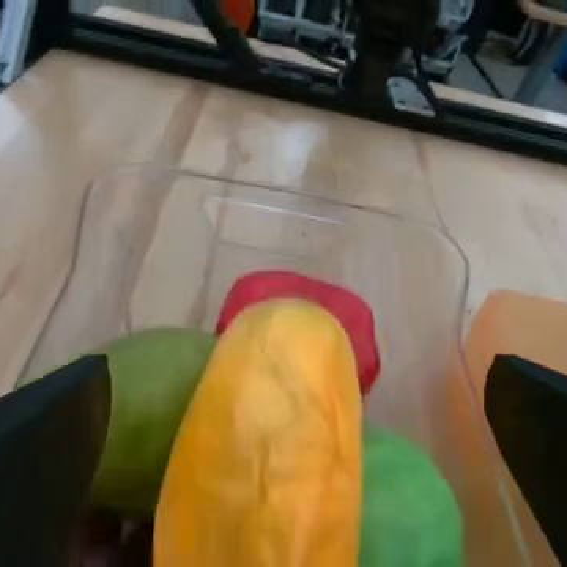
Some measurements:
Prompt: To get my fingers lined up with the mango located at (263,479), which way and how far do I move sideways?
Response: left by 0.7 cm

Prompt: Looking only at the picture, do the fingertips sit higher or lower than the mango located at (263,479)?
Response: higher

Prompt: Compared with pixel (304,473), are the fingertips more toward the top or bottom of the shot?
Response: top

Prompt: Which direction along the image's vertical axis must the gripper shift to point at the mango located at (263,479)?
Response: down

